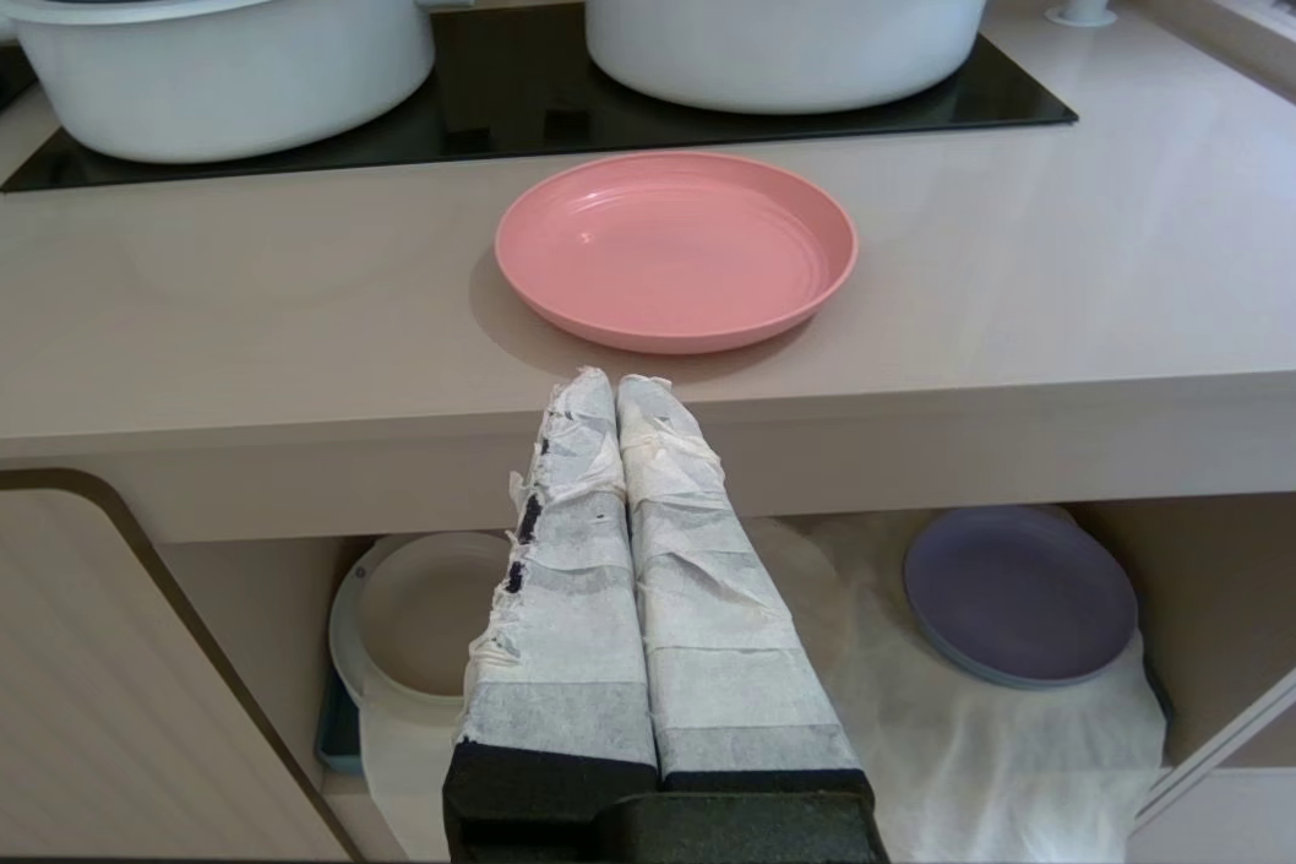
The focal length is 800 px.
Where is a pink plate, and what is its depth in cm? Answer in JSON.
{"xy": [674, 249], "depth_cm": 47.9}
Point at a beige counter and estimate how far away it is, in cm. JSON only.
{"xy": [130, 319], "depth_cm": 47.3}
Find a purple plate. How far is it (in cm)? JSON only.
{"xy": [1020, 593], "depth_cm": 76.1}
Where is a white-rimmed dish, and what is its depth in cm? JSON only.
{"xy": [418, 614], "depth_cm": 80.6}
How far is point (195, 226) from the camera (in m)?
0.544
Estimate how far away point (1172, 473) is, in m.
0.434
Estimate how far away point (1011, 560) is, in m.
0.785
